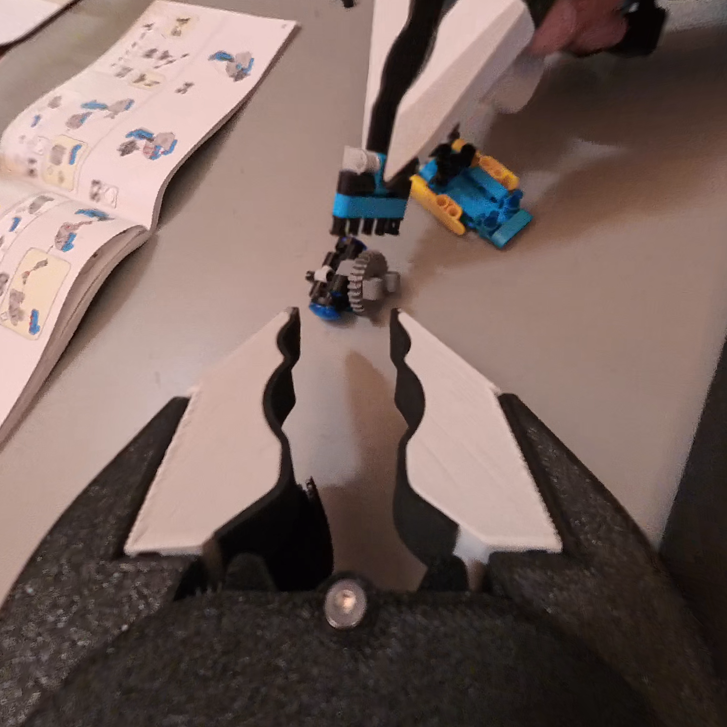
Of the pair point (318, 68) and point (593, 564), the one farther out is point (318, 68).
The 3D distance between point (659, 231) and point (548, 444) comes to 17 centimetres.
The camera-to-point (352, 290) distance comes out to 17 centimetres.
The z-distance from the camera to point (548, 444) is 8 centimetres.
